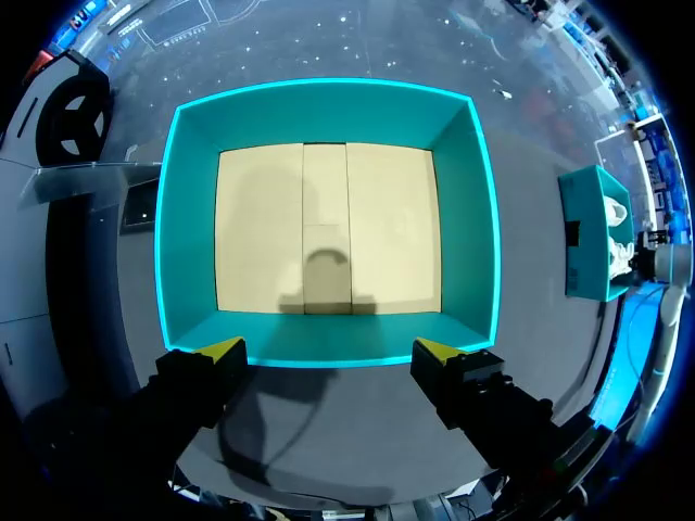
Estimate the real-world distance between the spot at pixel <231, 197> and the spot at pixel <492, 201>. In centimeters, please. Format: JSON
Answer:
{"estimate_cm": 35.6}
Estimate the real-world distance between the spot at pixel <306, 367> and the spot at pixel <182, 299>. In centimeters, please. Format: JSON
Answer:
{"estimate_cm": 17.4}
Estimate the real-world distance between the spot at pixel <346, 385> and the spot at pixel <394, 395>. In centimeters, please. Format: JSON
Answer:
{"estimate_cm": 8.9}
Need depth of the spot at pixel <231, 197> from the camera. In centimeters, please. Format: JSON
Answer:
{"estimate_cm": 32.3}
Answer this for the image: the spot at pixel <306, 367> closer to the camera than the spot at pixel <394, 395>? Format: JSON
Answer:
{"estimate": true}
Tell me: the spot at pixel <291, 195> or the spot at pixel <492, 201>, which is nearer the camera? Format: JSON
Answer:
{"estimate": "spot at pixel <492, 201>"}
